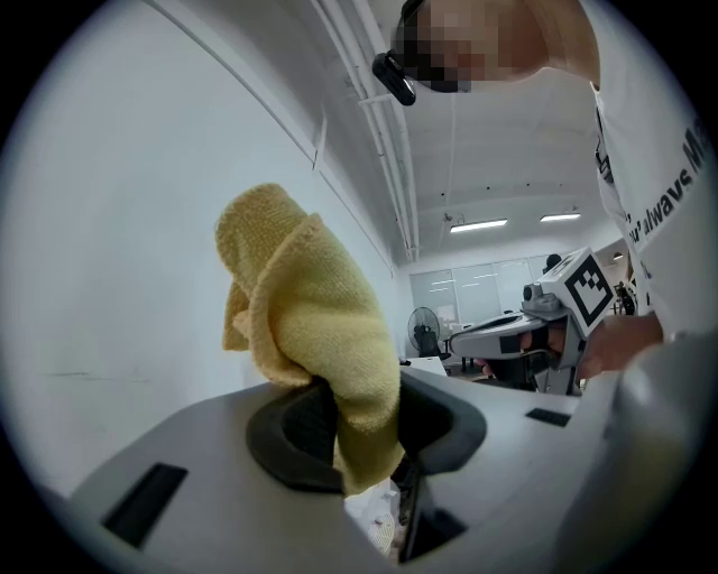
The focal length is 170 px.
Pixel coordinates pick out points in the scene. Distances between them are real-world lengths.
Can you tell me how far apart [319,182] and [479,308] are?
437.1cm

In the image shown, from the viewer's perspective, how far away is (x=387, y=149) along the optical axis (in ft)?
4.027

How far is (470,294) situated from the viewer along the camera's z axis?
373.9cm

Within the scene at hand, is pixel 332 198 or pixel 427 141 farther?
pixel 427 141

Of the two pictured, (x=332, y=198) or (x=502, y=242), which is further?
(x=502, y=242)

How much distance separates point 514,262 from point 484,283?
3.403 ft

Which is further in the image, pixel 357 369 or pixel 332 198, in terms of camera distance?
pixel 332 198

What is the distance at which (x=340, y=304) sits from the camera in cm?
7.8

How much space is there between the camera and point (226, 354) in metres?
0.303

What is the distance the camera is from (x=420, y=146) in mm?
2094

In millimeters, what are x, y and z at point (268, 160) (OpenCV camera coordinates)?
(-323, -444, 486)

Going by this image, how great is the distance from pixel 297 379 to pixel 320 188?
982 millimetres

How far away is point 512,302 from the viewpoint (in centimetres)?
332.3

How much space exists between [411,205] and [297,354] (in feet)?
7.896

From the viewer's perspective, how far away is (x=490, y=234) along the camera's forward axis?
12.007 ft

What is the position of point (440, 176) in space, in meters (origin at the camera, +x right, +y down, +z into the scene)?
(1.517, -2.007, 2.663)

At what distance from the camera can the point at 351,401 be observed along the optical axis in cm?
7.5
